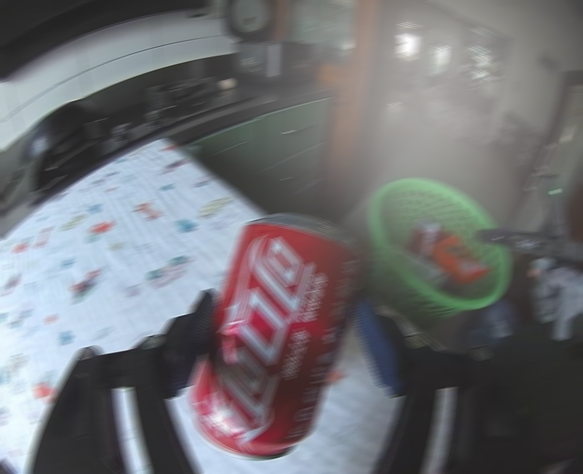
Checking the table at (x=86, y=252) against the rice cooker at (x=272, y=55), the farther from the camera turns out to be the rice cooker.
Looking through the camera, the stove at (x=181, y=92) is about 0.648 m away.
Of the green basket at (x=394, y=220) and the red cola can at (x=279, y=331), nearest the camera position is the red cola can.
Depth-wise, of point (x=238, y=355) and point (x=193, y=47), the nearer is point (x=238, y=355).
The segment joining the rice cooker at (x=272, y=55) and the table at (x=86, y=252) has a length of 0.852 m.
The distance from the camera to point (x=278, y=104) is 0.715 m.
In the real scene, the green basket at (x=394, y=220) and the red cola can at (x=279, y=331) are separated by 0.442 m, point to point.
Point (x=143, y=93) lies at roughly 0.735 m from the camera.
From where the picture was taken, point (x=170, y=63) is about 0.754 m away.
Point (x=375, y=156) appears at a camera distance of 2.036 m.
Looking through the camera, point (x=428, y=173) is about 1.966 m away.
